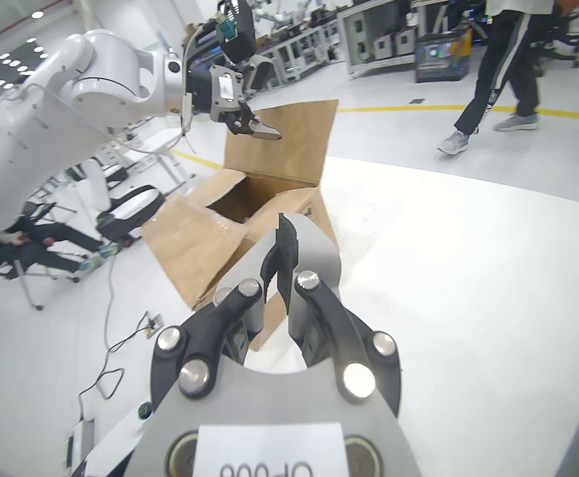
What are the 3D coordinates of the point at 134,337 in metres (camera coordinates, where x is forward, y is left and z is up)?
(1.292, 0.887, -0.636)

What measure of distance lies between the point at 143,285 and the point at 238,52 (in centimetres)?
181.0

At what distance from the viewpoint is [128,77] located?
0.796ft

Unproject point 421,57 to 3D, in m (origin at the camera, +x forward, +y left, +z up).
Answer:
(2.046, -1.465, 1.818)

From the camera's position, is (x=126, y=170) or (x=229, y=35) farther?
(x=126, y=170)

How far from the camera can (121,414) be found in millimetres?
979

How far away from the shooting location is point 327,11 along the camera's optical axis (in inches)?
150.69

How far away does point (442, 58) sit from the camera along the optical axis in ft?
6.313

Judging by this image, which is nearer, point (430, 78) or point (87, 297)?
point (87, 297)

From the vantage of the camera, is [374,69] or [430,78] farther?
[374,69]

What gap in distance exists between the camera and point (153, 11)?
4207 mm

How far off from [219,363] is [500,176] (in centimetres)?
162.2

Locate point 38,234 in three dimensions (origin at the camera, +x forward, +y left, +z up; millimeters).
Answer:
(1914, 2272, -5)

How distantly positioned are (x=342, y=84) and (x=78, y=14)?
23.841ft

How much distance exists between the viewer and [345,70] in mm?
3657

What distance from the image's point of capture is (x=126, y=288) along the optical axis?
5.522 ft

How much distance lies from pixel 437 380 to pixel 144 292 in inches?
70.24

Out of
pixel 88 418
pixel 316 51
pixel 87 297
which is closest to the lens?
pixel 88 418

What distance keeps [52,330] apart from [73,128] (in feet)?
7.847

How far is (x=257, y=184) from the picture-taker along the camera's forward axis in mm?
474

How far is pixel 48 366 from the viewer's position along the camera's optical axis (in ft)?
4.644

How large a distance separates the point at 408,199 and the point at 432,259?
0.157m

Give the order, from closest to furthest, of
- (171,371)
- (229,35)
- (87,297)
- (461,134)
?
(171,371) < (229,35) < (461,134) < (87,297)
